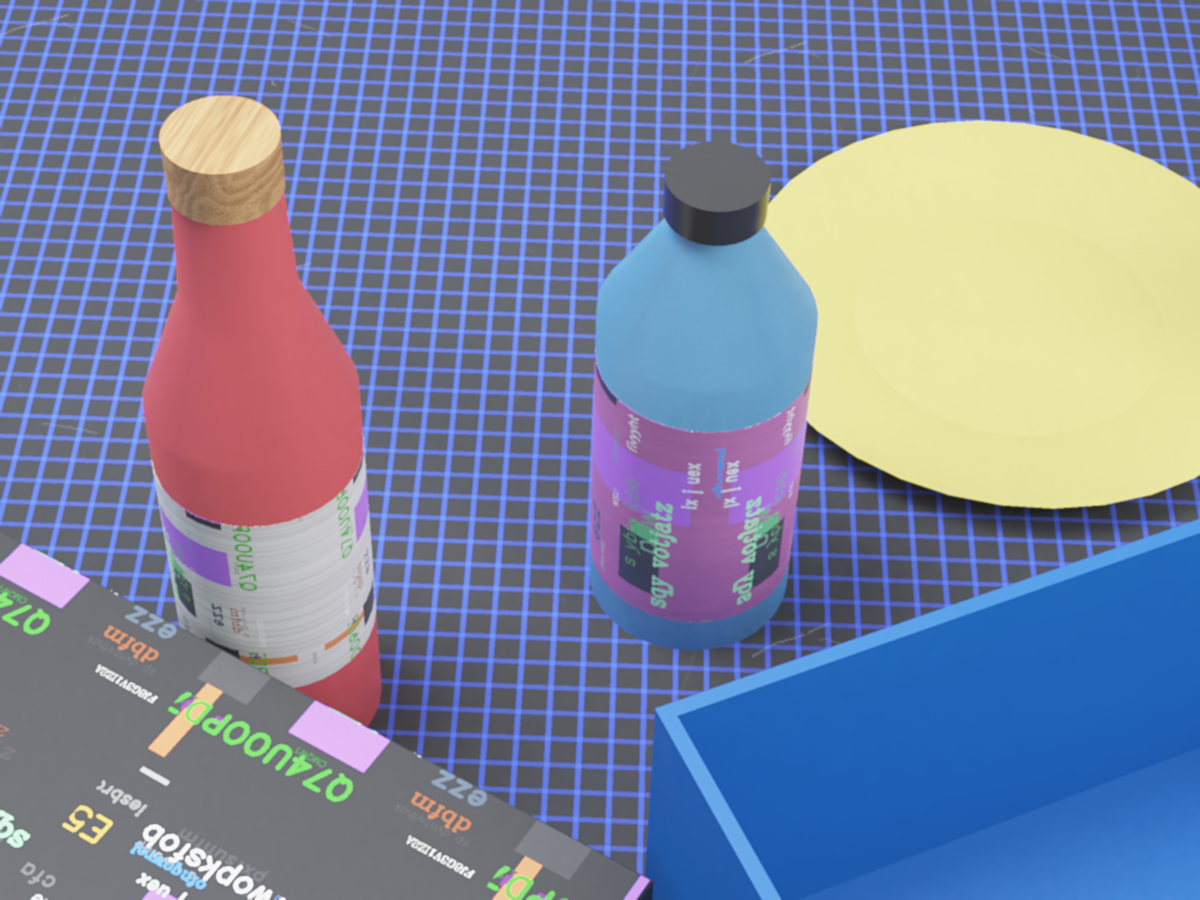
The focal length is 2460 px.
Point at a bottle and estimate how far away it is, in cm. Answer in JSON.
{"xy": [258, 425], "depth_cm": 65.8}
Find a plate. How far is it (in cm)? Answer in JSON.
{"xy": [1003, 311], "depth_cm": 90.4}
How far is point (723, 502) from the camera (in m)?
0.747
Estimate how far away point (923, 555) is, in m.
0.829
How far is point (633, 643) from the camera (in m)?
0.802
